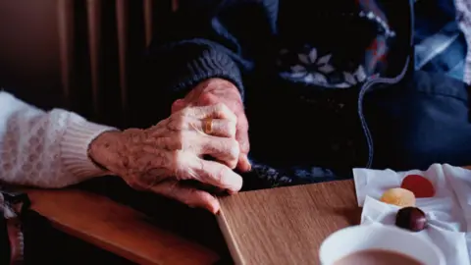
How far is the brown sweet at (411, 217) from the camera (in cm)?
88.0
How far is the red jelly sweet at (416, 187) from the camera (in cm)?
94.5
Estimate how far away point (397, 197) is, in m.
0.917
